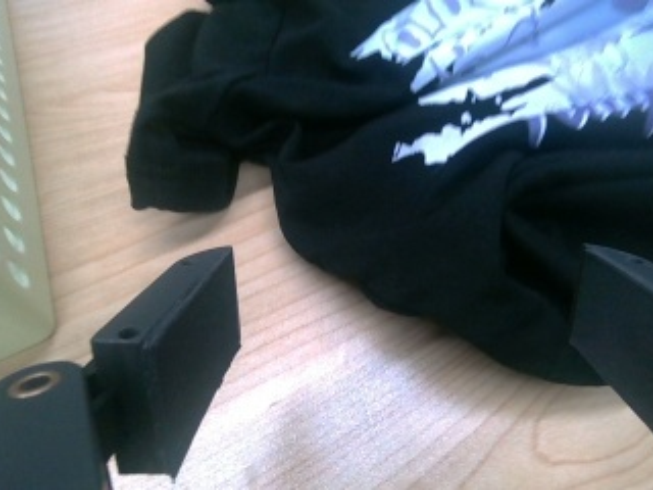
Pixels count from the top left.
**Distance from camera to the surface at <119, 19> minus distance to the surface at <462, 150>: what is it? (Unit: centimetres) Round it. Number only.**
10

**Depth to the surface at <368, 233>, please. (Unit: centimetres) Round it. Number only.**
16

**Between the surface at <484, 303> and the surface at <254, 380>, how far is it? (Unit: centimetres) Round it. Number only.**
8

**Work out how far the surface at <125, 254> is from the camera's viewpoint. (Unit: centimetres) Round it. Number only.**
17

